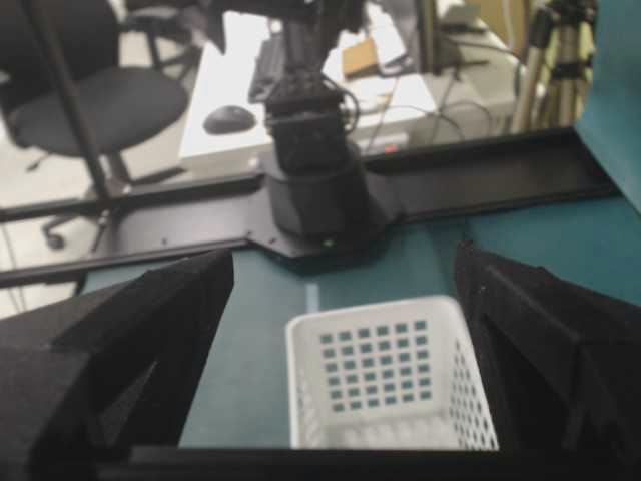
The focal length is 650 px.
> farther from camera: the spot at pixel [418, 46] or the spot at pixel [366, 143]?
the spot at pixel [418, 46]
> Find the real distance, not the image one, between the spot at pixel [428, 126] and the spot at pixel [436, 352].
around 599 mm
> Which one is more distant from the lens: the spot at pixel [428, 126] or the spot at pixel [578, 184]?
the spot at pixel [428, 126]
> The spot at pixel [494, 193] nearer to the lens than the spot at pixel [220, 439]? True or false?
false
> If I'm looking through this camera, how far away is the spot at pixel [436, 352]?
around 536 mm
